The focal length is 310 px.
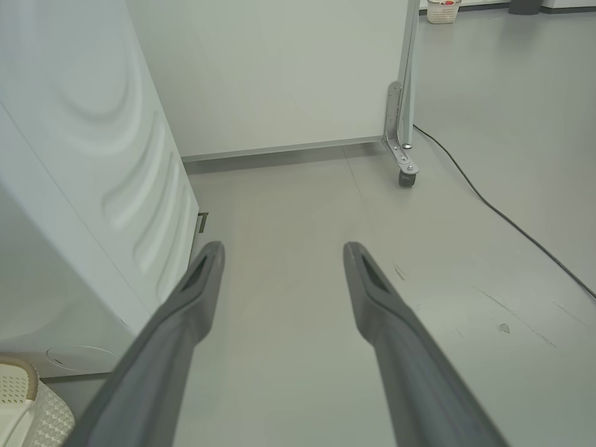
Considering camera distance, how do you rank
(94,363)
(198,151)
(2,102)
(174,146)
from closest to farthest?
1. (2,102)
2. (94,363)
3. (174,146)
4. (198,151)

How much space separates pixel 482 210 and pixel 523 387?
17.99 inches

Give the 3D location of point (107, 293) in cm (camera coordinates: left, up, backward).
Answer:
(24.4, -8.9, -37.0)

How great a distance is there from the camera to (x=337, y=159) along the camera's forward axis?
103.8cm

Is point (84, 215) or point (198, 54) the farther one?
point (198, 54)

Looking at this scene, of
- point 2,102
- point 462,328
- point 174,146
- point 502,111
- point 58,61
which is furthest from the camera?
point 502,111

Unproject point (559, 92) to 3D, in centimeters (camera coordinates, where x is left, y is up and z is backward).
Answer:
(-106.8, 53.3, -134.7)

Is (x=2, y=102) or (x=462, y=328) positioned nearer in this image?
(x=2, y=102)

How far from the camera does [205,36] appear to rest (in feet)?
2.40

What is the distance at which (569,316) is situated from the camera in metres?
0.58

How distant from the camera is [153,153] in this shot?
58.8 cm

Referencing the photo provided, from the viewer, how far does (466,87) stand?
1431mm

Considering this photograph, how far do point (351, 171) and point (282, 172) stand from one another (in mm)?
212

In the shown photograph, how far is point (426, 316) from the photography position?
59.6 centimetres

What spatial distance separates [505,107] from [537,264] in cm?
83.4

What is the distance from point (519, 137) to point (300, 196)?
0.78 meters

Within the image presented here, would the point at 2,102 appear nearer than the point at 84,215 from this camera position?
Yes

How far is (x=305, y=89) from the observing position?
84.7cm

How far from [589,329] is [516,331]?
13.0 cm

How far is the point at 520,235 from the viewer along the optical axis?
29.39 inches

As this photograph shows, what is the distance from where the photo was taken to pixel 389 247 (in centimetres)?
74.0

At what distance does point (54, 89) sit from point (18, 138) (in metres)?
0.09

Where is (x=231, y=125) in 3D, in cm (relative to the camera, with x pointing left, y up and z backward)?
(18.9, 27.9, -88.4)
